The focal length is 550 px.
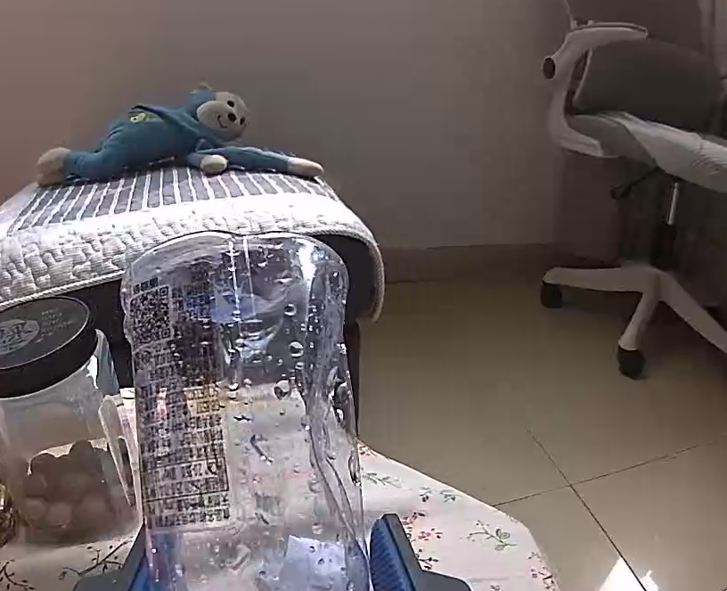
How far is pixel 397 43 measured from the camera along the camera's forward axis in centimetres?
117.5

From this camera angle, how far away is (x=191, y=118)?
86.8cm

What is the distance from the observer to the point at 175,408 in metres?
0.094

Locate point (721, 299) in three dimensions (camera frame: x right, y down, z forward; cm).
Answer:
(103.0, -4.2, 133.7)

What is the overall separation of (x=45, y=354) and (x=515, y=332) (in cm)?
106.4

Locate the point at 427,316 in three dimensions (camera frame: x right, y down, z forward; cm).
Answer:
(14.5, 4.4, 124.9)

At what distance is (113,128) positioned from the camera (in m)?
0.816

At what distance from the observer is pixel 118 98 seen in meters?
1.036

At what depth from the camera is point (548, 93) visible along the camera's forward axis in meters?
1.324

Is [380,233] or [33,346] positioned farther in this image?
[380,233]

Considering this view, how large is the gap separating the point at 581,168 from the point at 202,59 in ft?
3.165

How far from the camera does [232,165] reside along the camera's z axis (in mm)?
821

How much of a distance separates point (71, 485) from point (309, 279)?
1.015ft

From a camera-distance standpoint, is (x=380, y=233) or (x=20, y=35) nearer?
(x=20, y=35)

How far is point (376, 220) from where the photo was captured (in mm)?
1341

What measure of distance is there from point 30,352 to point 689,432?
1058 millimetres

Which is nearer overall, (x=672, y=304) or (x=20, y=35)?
(x=20, y=35)

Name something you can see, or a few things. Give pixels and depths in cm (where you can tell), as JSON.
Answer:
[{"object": "office chair", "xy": [649, 164]}, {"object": "blue plush toy", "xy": [177, 137], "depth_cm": 85.1}, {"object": "clear empty plastic bottle", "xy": [257, 521]}]
